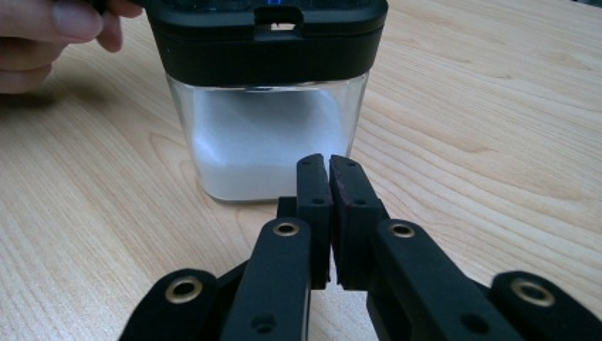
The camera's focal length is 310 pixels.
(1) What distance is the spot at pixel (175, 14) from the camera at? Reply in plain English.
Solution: It's roughly 0.078 m from the lens.
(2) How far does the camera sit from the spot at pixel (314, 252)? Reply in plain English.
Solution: Somewhere near 0.078 m.
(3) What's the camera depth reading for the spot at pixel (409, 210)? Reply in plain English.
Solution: It's roughly 0.149 m from the lens.
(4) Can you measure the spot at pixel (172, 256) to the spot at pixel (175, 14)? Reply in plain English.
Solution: They're about 0.093 m apart.
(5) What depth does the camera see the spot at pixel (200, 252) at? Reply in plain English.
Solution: Around 0.130 m.
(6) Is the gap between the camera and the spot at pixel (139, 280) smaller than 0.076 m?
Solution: No
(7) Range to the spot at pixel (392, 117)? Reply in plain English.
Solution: 0.197 m, roughly.
